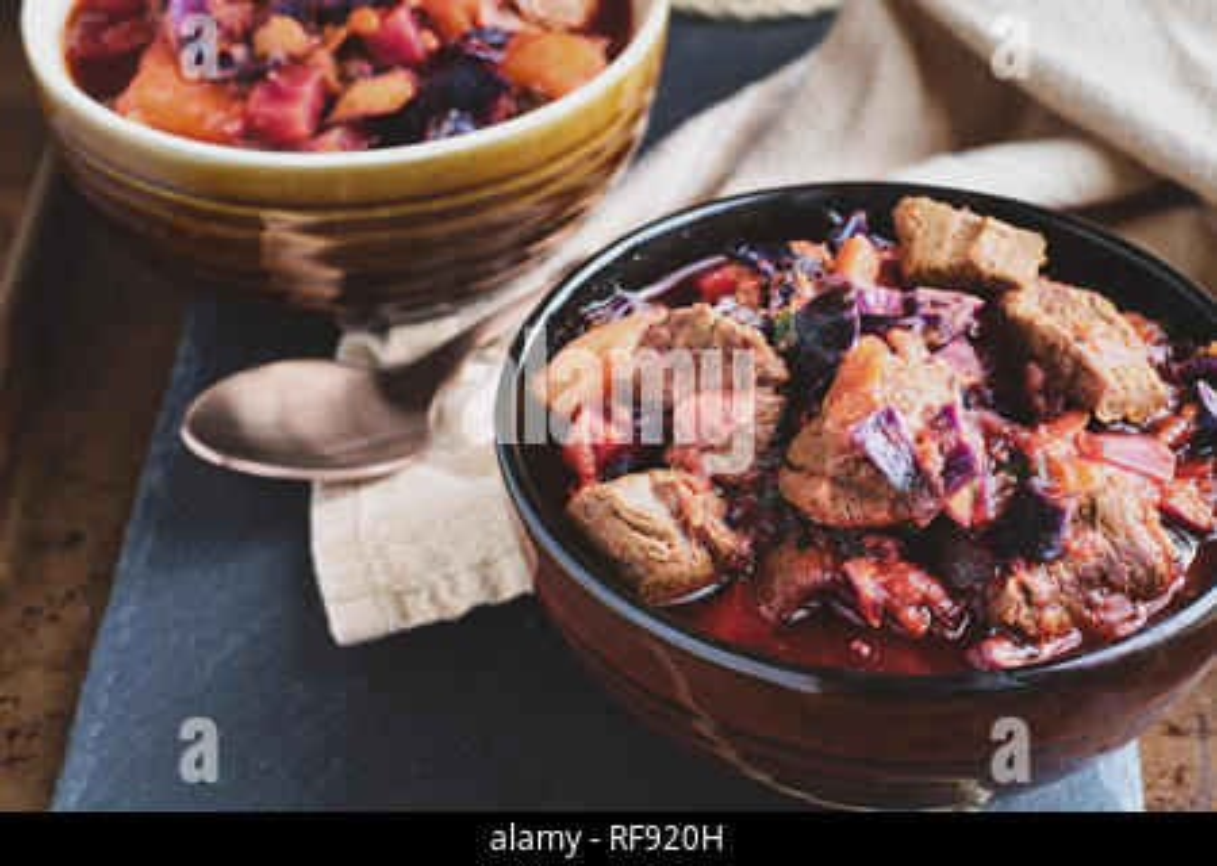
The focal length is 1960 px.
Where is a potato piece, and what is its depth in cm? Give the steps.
Pixel: (593, 363)
Opposite edges: (542, 401), (663, 309)
Span in the image = √((663 - 542)² + (401 - 309)²) = 152 px
Physical span ≈ 3.1 cm
Distance = focal length × physical span / span in the image = 1960 × 3.1 / 152 = 40.0 cm
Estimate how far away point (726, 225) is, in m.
0.425
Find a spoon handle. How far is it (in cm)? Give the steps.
Pixel: (452, 353)
Opposite edges: (388, 396), (544, 290)
Span in the image = √((544 - 388)² + (396 - 290)²) = 189 px
Physical span ≈ 4.6 cm
Distance = focal length × physical span / span in the image = 1960 × 4.6 / 189 = 47.7 cm
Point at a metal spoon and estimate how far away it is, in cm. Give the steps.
Pixel: (331, 412)
Opposite edges: (190, 447), (531, 304)
Span in the image = √((531 - 190)² + (447 - 304)²) = 370 px
Physical span ≈ 8.9 cm
Distance = focal length × physical span / span in the image = 1960 × 8.9 / 370 = 47.1 cm
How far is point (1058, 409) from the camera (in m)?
0.384
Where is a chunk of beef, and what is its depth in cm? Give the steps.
Pixel: (1093, 566)
Opposite edges: (1015, 631), (1156, 512)
Span in the image = √((1156 - 1015)² + (631 - 512)²) = 185 px
Physical span ≈ 3.4 cm
Distance = focal length × physical span / span in the image = 1960 × 3.4 / 185 = 36.0 cm
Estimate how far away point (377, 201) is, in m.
0.445
